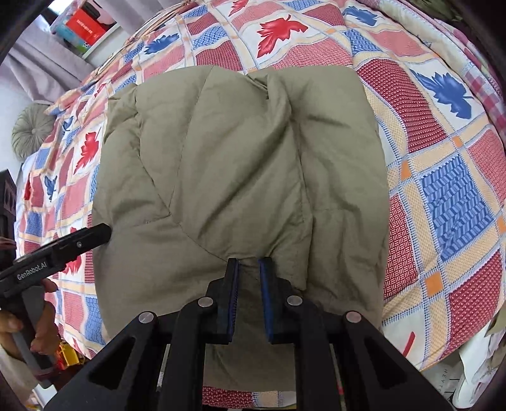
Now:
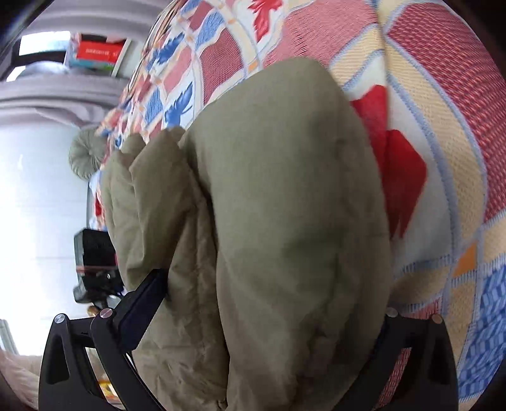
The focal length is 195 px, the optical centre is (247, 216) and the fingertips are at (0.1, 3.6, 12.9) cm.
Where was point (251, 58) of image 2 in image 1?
[250, 66]
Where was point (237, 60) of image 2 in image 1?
[236, 64]
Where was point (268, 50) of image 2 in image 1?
[270, 64]
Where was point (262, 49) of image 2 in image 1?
[262, 62]
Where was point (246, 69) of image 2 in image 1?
[245, 71]
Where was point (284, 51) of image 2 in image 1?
[287, 66]
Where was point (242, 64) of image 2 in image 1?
[241, 68]
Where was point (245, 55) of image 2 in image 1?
[244, 63]
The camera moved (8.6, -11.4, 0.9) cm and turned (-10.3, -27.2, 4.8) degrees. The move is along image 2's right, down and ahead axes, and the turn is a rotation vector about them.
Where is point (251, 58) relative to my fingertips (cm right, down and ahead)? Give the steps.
In image 1: (250, 66)
Lens distortion: large, but it mostly cancels out here
Without the rotation = (250, 66) rotated by (10.3, 27.2, -4.8) degrees = (342, -30)
Shift in x = 342 − 251 = 91 px
Pixels from centre = 342 − 247 = 95 px
Depth = (focal length × move right − pixels from centre × move ahead) / shift = (195 × 8.6 − 95 × 0.9) / 91 = (1677 − 85.5) / 91 = 1591.5 / 91 = 17.5 cm
Right of the camera ≈ 0.4 cm
Down from the camera ≈ -18.7 cm
Offset = (right, down, depth) − fingertips = (0.4, -18.7, 17.5) − (0.1, 3.6, 12.9) = (0.3, -22.3, 4.6) cm
Between the fingers? no
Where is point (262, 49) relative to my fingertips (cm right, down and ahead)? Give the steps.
In image 1: (262, 62)
Lens distortion: large, but it mostly cancels out here
Without the rotation = (262, 62) rotated by (10.3, 27.2, -4.8) degrees = (361, -47)
Shift in x = 361 − 262 = 99 px
Pixels from centre = 361 − 247 = 114 px
Depth = (focal length × move right − pixels from centre × move ahead) / shift = (195 × 8.6 − 114 × 0.9) / 99 = (1677 − 102.6) / 99 = 1574.4 / 99 = 15.9 cm
Right of the camera ≈ 1.6 cm
Down from the camera ≈ -18.8 cm
Offset = (right, down, depth) − fingertips = (1.6, -18.8, 15.9) − (0.1, 3.6, 12.9) = (1.5, -22.4, 3.0) cm
Between the fingers? no
